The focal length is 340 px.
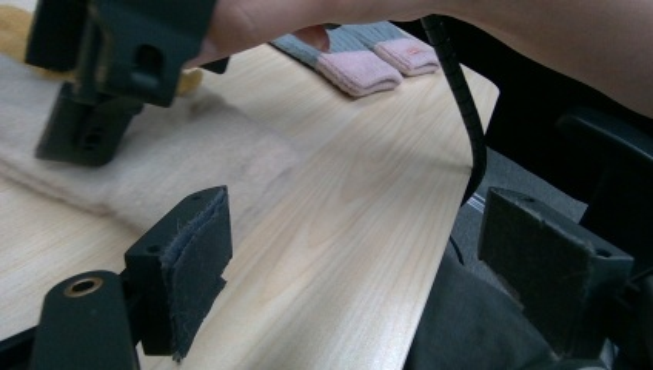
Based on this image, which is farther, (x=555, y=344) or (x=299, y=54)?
(x=299, y=54)

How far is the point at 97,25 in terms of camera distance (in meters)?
0.10

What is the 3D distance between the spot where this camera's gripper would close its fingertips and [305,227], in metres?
0.08

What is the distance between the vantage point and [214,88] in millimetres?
243

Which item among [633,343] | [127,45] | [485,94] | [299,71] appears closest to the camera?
[633,343]

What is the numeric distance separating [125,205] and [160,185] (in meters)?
0.02

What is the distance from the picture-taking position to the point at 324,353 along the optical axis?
144 mm

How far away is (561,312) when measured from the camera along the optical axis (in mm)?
71

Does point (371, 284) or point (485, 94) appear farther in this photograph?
point (485, 94)

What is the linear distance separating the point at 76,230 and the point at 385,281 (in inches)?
5.86

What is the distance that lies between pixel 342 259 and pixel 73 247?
0.12 m

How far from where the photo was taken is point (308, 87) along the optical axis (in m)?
0.29

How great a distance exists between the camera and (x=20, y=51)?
18.8 cm

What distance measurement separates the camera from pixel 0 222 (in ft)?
0.45

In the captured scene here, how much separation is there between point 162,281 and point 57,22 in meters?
0.16

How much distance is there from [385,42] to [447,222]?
9.42 inches

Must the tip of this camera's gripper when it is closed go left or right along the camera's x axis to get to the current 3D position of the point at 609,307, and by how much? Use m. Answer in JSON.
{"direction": "right", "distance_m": 0.047}

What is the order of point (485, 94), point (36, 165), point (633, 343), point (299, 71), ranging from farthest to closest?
1. point (485, 94)
2. point (299, 71)
3. point (36, 165)
4. point (633, 343)

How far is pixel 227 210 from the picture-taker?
0.09 metres

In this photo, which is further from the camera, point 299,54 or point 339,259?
point 299,54

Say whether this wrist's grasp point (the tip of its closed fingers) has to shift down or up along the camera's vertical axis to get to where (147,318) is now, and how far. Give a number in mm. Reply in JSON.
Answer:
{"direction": "down", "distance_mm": 19}

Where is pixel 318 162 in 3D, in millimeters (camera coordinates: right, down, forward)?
(-6, -15, 226)

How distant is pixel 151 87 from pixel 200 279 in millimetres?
66

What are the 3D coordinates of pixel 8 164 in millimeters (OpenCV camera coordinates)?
(-146, -10, 152)

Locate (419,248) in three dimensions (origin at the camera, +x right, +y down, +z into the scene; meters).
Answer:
(0.057, 0.039, 0.203)

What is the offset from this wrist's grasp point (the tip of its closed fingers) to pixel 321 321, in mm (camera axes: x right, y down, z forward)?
(-12, 55, 40)

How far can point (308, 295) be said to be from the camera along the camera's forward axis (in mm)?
160
